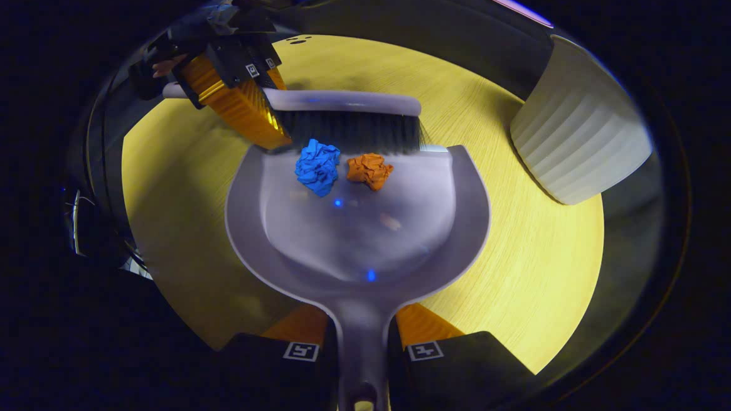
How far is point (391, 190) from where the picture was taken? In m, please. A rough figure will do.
0.18 m or so.
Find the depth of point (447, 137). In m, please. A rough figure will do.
I'd say 0.26 m.
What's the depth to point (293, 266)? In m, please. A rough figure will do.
It's about 0.15 m away.
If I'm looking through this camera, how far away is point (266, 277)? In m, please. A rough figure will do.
Approximately 0.11 m.
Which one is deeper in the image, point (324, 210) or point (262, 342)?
The more distant is point (324, 210).
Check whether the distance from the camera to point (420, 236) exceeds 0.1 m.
yes
